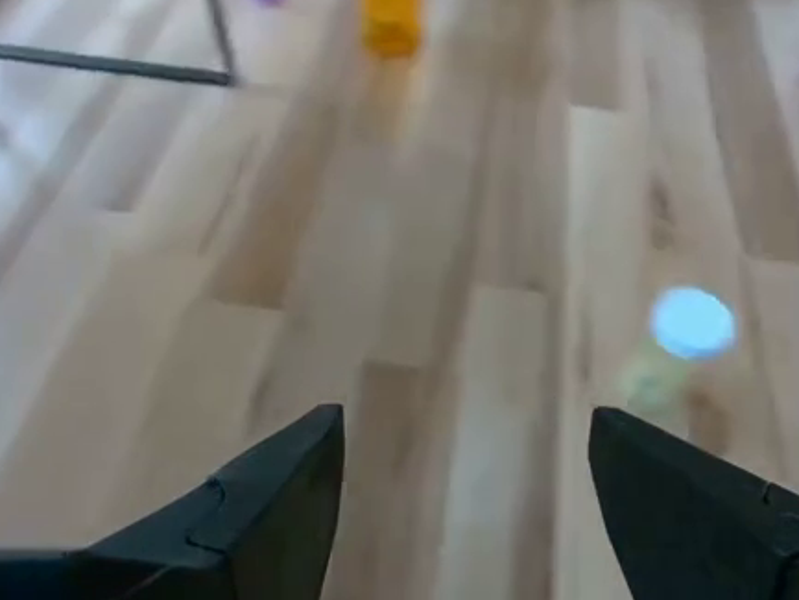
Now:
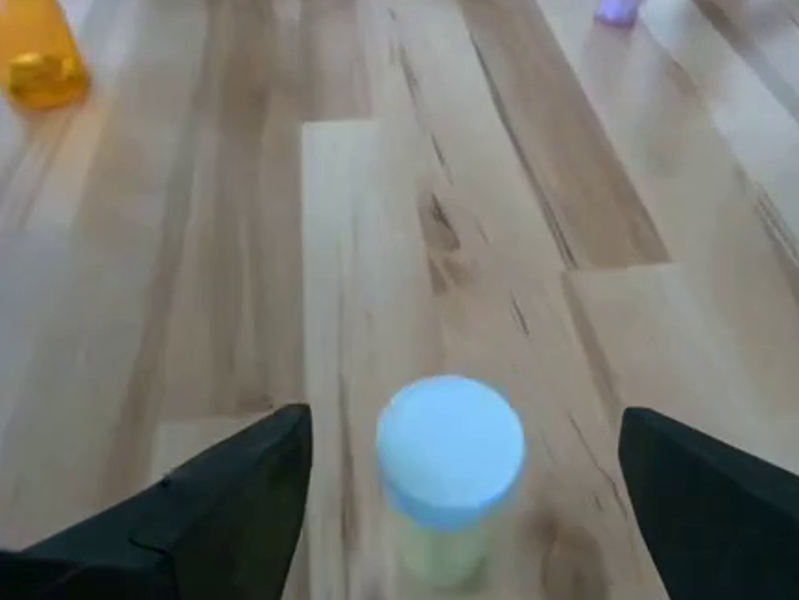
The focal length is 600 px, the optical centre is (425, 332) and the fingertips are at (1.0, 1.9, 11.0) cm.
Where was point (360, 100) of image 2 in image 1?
[613, 96]
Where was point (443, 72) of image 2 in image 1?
[678, 86]
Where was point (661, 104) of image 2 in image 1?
out of view
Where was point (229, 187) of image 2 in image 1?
[518, 145]
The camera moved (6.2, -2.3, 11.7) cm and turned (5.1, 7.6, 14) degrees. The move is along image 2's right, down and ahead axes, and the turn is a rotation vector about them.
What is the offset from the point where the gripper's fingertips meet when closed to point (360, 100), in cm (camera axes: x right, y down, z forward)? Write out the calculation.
Same point in image 1: (613, 96)
Lens distortion: small
Without the rotation = (613, 96) rotated by (-5.1, -7.6, -14) degrees = (473, 134)
Parallax in x = 473 - 360 = 113 px
Pixels from centre = 473 - 425 = 48 px
Depth = (focal length * move right - pixels from centre * move ahead) / parallax = (600 * 6.2 - 48 * 11.7) / 113 = (3720 - 561.6) / 113 = 3158.4 / 113 = 28.0 cm
Right of the camera = (x - centre x) * depth / focal length = (360 - 425) * 28.0 / 600 = -3.0 cm
Down from the camera = (y - centre y) * depth / focal length = (100 - 332) * 28.0 / 600 = -10.8 cm
Offset = (right, down, depth) - fingertips = (-3.0, -10.8, 28.0) - (1.0, 1.9, 11.0) = (-4.0, -12.7, 17.0) cm
Would closing now pinch that exact spot? no
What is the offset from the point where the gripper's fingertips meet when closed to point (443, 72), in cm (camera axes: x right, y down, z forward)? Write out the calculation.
Same point in image 1: (678, 86)
Lens distortion: small
Without the rotation = (678, 86) rotated by (-5.1, -7.6, -14) degrees = (528, 114)
Parallax in x = 528 - 443 = 85 px
Pixels from centre = 528 - 425 = 103 px
Depth = (focal length * move right - pixels from centre * move ahead) / parallax = (600 * 6.2 - 103 * 11.7) / 85 = (3720 - 1205.1) / 85 = 2514.9 / 85 = 29.6 cm
Right of the camera = (x - centre x) * depth / focal length = (443 - 425) * 29.6 / 600 = 0.9 cm
Down from the camera = (y - centre y) * depth / focal length = (72 - 332) * 29.6 / 600 = -12.8 cm
Offset = (right, down, depth) - fingertips = (0.9, -12.8, 29.6) - (1.0, 1.9, 11.0) = (-0.1, -14.7, 18.6) cm
Would closing now pinch that exact spot? no
